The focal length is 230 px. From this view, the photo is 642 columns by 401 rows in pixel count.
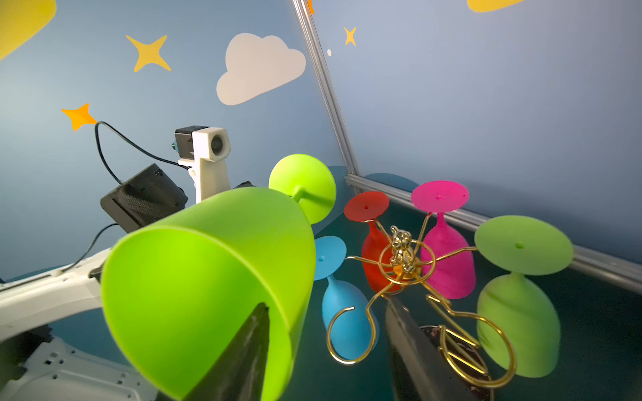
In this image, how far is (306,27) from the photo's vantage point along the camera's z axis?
0.734 meters

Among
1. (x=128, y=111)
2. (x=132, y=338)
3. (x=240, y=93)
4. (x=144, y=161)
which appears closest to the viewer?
(x=132, y=338)

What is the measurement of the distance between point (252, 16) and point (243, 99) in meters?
0.223

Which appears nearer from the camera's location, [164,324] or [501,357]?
[164,324]

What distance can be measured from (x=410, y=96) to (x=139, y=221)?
59.7 centimetres

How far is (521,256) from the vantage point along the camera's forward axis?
22.1 centimetres

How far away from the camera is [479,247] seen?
0.243m

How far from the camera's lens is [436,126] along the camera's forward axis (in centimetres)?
56.3

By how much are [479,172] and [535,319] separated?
0.361 m

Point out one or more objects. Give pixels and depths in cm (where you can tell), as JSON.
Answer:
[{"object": "bowl", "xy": [208, 278]}, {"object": "red glass", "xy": [375, 256]}, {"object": "pink glass", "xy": [449, 277]}, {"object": "rack", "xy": [403, 256], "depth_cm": 26.9}]

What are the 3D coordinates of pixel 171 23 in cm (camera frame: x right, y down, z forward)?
(-38.8, -38.2, 57.4)

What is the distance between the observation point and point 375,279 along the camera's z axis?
1.446ft

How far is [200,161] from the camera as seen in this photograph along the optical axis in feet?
0.803

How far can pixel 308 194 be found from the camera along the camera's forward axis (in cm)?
25.5

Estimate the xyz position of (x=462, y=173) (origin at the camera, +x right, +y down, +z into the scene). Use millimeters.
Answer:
(355, -24, 573)

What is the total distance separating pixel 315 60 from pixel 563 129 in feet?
2.185

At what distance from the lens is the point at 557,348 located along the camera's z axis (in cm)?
25.9

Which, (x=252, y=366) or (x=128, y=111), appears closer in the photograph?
(x=252, y=366)
